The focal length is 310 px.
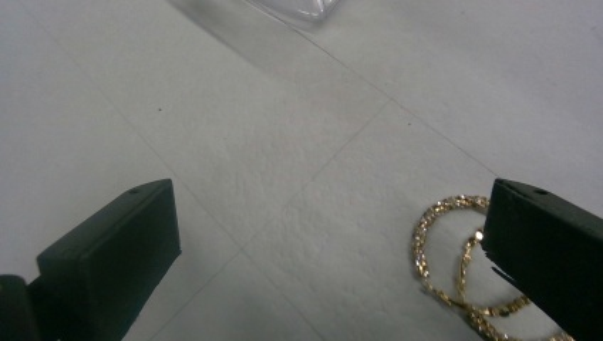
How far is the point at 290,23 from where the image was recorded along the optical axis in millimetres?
159

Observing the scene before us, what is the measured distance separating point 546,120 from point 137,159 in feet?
0.59

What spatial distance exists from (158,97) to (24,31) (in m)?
0.10

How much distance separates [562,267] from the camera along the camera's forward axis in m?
0.07

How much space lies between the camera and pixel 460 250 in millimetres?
115

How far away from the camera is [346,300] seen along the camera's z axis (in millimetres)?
114

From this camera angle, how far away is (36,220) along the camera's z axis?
0.459 ft

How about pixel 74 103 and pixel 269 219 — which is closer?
pixel 269 219

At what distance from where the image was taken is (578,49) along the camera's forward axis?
0.14 meters

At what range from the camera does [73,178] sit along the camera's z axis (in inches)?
5.69

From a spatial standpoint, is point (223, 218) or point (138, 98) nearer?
point (223, 218)

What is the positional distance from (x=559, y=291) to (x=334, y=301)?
0.07 metres

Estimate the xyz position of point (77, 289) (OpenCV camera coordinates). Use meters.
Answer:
(-0.040, 0.022, 0.055)

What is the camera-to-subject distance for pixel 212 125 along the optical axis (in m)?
0.14

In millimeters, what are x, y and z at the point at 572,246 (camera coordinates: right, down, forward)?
(57, 16, 64)

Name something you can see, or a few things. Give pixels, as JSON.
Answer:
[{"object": "gold chain", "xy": [465, 259]}]

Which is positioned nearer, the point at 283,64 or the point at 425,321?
the point at 425,321

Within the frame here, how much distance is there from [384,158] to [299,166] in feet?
0.12
